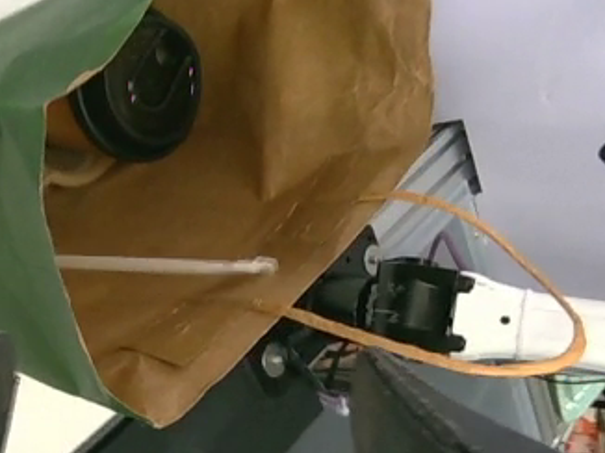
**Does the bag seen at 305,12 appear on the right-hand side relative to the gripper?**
Yes.

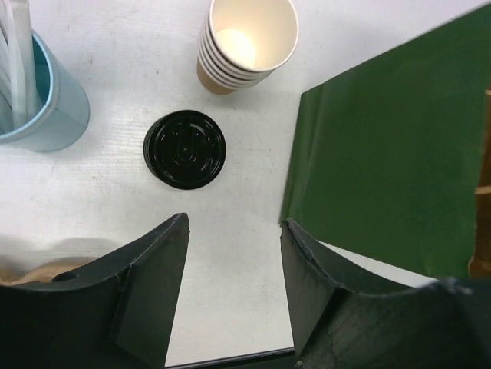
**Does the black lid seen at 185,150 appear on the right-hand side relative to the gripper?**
No.

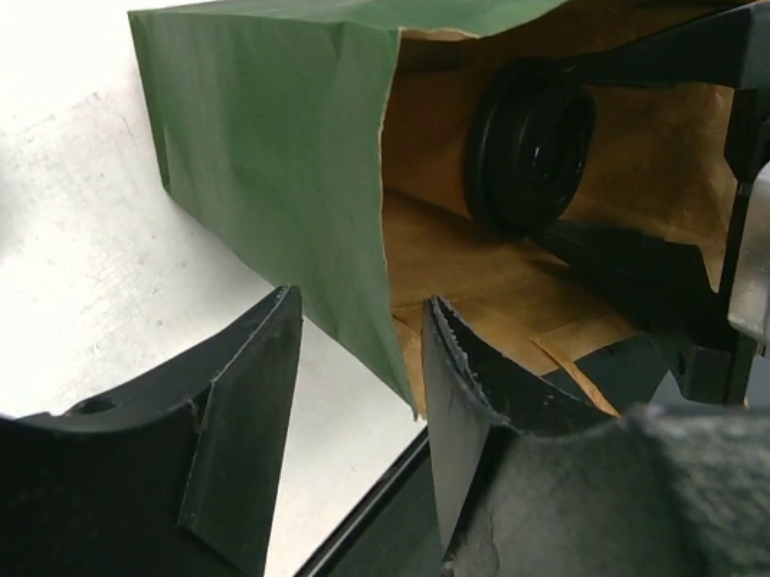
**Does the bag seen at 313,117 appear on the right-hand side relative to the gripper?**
No.

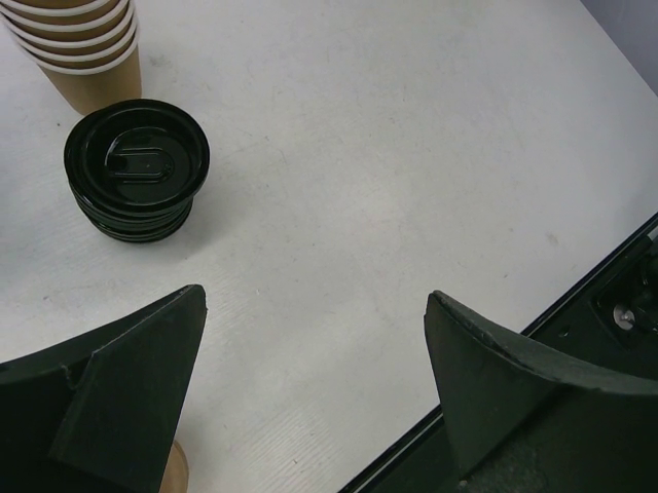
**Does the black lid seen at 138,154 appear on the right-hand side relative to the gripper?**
No.

